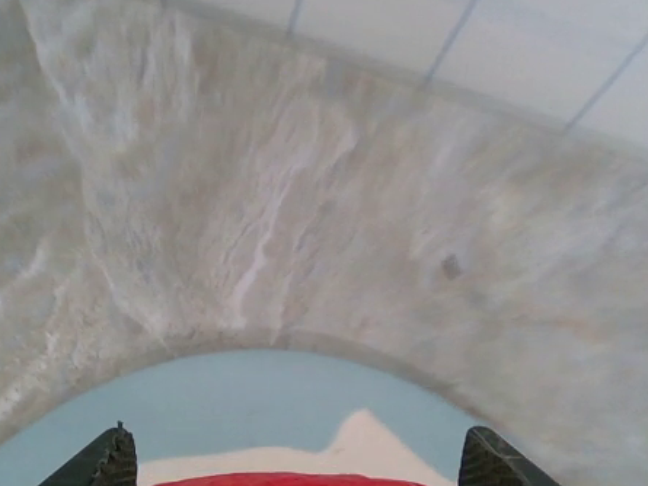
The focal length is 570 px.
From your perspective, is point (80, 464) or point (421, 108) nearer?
point (80, 464)

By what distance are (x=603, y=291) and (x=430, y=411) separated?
95 millimetres

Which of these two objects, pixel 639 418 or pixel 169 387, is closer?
pixel 169 387

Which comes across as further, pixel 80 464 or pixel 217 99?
pixel 217 99

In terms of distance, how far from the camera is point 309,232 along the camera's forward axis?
0.764 feet

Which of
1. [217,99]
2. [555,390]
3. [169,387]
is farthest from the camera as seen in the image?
[217,99]

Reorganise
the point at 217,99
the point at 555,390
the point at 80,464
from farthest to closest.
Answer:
the point at 217,99 → the point at 555,390 → the point at 80,464

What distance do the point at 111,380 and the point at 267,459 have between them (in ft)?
0.203

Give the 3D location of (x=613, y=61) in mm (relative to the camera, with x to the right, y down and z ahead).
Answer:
(124, -77, 253)

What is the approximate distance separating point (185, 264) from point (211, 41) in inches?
4.38

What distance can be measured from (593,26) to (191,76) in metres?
0.171

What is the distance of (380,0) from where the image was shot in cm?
25.8

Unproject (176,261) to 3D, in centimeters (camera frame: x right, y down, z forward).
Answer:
(-5.8, 0.7, 22.0)

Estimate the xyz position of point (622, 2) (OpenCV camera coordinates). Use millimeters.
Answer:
(115, -93, 229)

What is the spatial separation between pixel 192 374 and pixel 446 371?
9.5cm

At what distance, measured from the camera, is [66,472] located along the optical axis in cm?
7.4

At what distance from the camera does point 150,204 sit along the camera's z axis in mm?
228

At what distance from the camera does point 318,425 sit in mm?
198

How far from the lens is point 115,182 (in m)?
0.230

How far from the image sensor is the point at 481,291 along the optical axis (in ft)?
0.765

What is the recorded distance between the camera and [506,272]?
23.8 cm

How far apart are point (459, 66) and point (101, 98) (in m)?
0.166

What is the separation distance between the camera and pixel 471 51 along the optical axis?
0.269 meters
